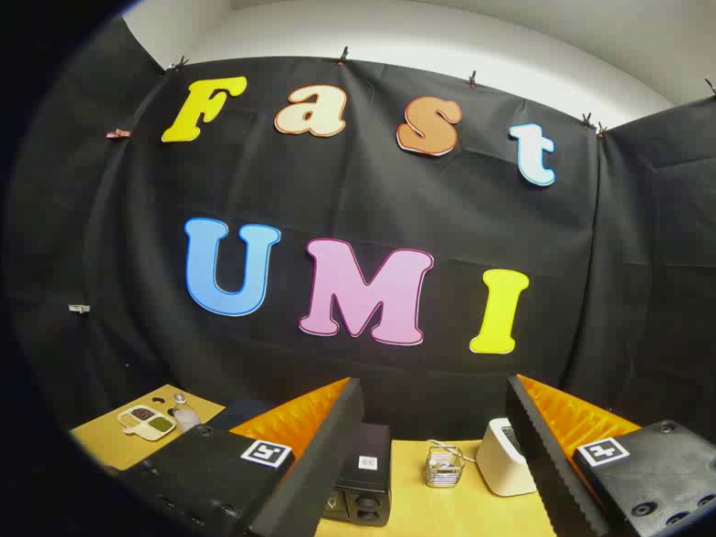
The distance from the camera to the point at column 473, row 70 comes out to 868 millimetres.
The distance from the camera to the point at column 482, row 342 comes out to 791 millimetres.
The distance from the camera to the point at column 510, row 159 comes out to 808 millimetres.
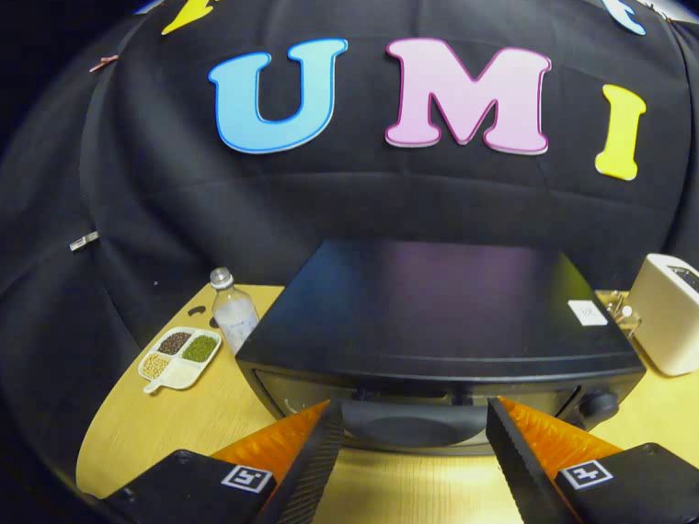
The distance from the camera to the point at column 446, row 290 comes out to 255 millimetres.
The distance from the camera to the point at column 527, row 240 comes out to 678 millimetres.
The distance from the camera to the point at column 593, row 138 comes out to 503 millimetres.
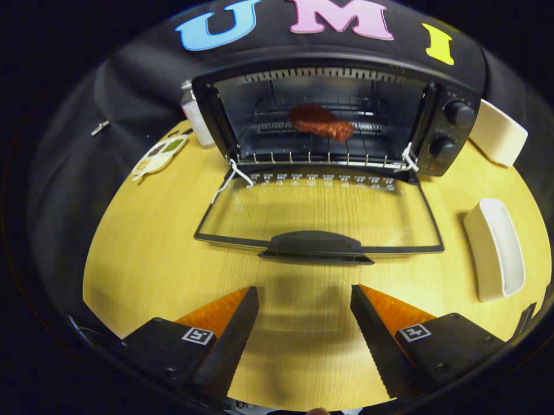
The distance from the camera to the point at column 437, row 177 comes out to 215 millimetres.
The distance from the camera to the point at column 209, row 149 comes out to 357 millimetres.
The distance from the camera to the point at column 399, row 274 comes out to 151 millimetres.
